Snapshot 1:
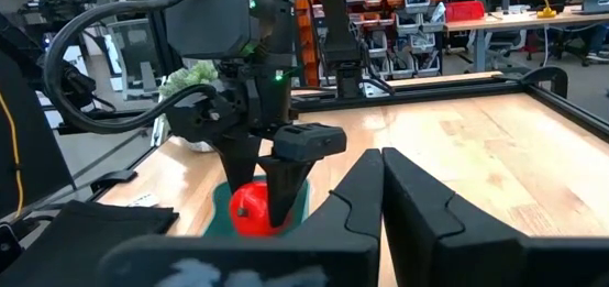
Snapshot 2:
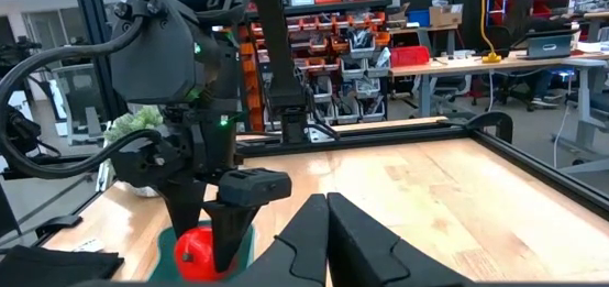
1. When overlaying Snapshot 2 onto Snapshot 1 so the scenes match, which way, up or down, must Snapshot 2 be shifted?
up
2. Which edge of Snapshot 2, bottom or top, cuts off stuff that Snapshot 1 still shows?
bottom
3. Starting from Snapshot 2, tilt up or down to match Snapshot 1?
down
